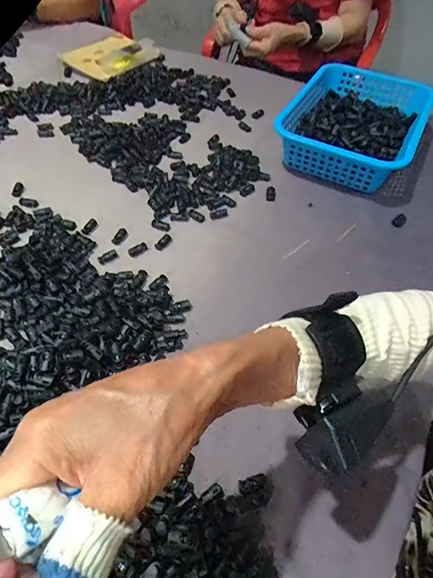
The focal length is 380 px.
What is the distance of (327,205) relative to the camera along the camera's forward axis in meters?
0.618

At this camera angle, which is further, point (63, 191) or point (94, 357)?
point (63, 191)

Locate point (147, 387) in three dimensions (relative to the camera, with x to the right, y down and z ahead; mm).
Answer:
(-31, 44, 169)

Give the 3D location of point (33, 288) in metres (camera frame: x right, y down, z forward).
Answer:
(-0.231, -0.001, 0.484)

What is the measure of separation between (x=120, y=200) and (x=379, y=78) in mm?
546

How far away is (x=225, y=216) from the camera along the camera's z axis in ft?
1.977

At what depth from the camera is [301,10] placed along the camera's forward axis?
83.6 cm

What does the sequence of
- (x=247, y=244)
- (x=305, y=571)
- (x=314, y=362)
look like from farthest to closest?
1. (x=247, y=244)
2. (x=305, y=571)
3. (x=314, y=362)

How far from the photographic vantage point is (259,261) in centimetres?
55.6

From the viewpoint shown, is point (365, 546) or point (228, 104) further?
point (228, 104)

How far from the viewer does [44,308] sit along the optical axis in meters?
0.470

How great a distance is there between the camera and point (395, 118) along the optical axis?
71.4 cm

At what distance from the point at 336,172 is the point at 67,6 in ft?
2.770

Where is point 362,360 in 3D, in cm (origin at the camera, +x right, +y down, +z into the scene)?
(9.4, 4.6, 24.7)

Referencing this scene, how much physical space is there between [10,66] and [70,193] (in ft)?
1.518

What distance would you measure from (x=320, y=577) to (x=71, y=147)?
726mm

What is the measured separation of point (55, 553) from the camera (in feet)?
0.439

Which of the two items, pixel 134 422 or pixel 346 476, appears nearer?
pixel 134 422

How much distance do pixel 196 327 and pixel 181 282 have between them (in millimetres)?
74

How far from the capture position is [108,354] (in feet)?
1.384

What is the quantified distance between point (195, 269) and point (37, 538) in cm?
41.2

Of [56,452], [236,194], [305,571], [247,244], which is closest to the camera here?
[56,452]

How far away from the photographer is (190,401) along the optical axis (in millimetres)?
170
